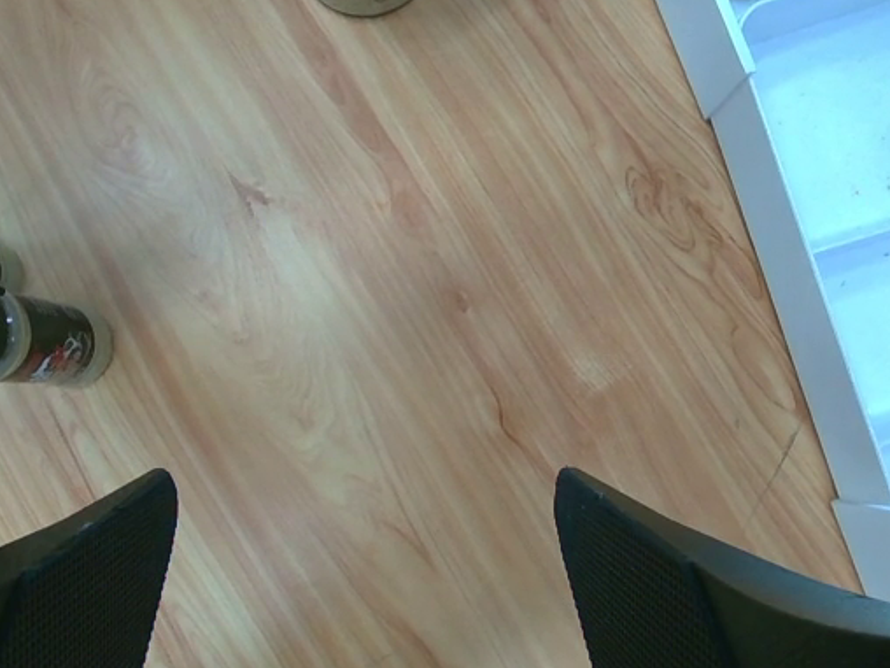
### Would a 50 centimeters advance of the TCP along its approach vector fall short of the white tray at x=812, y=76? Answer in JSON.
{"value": false}

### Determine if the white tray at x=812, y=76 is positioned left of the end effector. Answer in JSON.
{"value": false}

